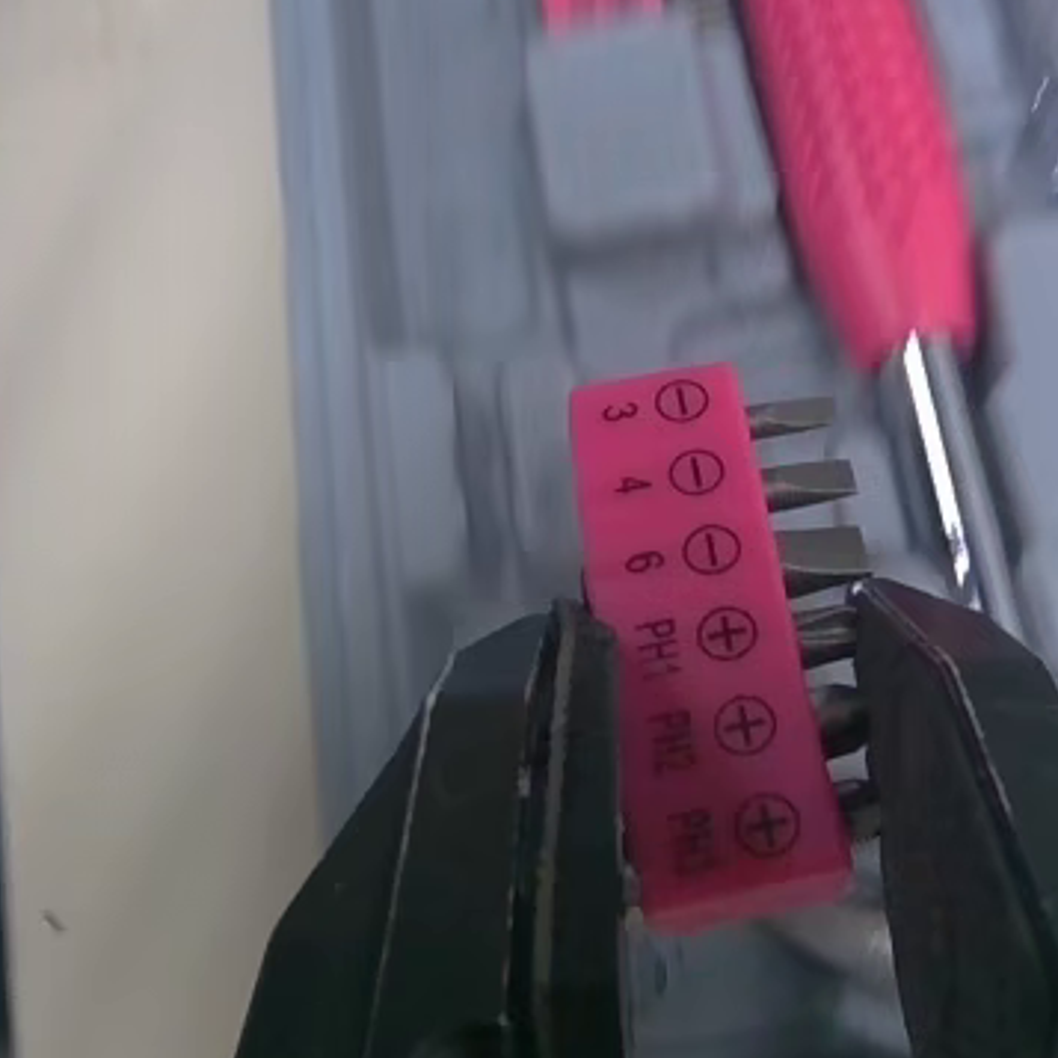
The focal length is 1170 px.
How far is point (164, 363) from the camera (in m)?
0.16
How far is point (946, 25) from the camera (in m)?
0.15
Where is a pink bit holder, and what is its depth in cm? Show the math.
Location: (689, 537)
Edge pixels: (648, 375), (752, 917)
Span in pixels = √((752 - 648)² + (917 - 375)²) = 552 px
Actual span ≈ 4.7 cm
Distance = focal length · actual span / span in pixels = 1170 · 4.7 / 552 = 10.0 cm
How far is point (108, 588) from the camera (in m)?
0.15
